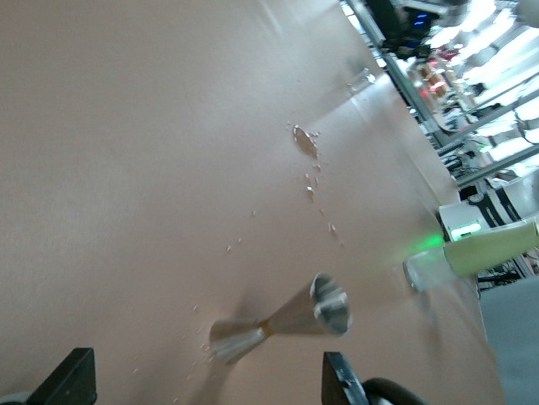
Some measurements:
Compared with the fingertips, the metal jigger at [317, 310] sits off to the side by seven centimetres right.
For the fingertips to be even with the metal jigger at [317, 310], the arm must advance twelve centimetres.
